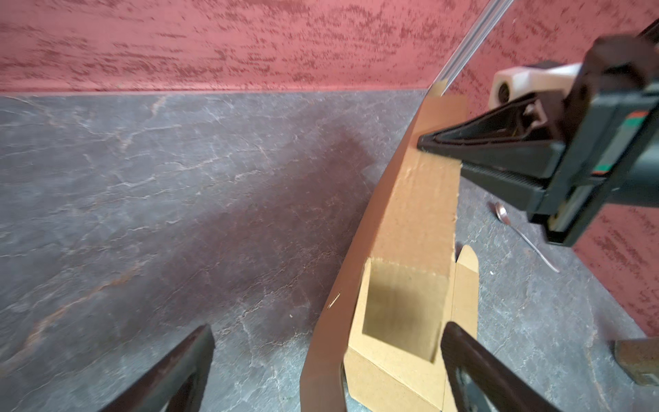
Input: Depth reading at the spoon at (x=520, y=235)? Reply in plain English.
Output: Roughly 46.7 centimetres.
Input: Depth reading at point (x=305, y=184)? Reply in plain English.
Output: Roughly 35.4 centimetres.
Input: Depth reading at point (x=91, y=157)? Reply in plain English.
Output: Roughly 27.1 centimetres.
